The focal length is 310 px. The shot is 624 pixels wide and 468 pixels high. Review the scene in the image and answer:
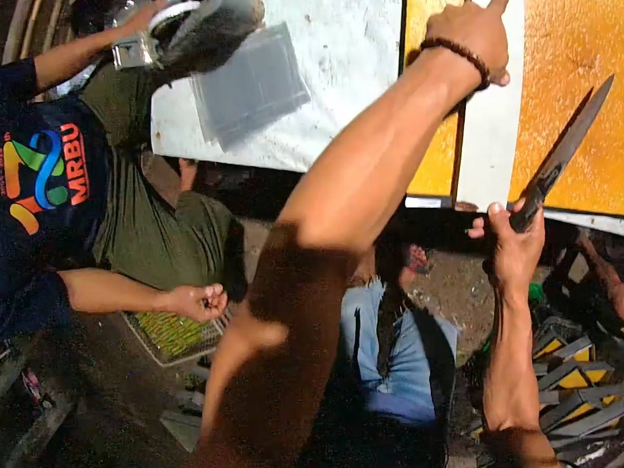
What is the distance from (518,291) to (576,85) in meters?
0.29

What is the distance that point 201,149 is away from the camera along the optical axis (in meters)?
0.42

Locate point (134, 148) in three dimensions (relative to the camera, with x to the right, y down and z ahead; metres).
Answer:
(-0.438, -0.191, 0.635)

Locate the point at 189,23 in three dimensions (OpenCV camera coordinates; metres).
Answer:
(-0.158, -0.233, 0.276)

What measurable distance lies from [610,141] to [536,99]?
14.6 centimetres

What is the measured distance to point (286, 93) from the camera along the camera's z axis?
0.38 metres

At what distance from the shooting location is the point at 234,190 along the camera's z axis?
97.2 cm

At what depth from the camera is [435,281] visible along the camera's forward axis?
3.762 feet

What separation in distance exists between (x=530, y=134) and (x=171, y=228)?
670 millimetres

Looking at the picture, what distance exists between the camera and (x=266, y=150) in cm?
41.1

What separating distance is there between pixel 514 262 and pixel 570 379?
0.78 m

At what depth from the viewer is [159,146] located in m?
0.44

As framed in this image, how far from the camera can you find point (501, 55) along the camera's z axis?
198mm

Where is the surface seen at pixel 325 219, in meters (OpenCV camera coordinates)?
(0.009, -0.009, 0.197)

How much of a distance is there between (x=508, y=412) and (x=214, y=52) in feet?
2.08

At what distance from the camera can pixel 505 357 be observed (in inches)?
12.42

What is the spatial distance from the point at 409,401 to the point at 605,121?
56.6 centimetres

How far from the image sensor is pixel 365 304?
669 mm
